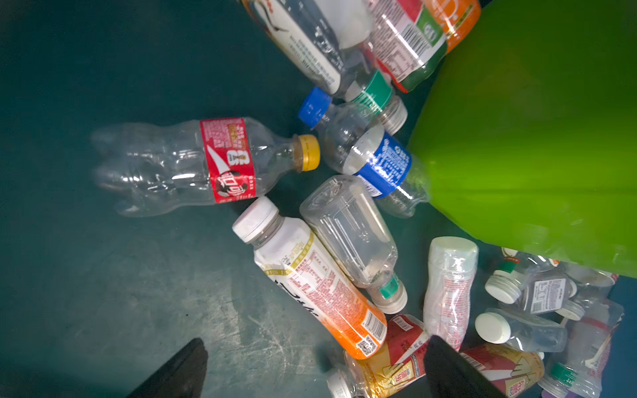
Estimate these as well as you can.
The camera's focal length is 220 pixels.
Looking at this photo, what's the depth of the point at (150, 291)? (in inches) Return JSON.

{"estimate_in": 7.9}

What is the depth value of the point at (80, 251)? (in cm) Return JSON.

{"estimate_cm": 18.0}

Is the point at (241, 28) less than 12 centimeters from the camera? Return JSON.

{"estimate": false}

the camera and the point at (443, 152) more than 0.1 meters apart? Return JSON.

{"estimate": true}

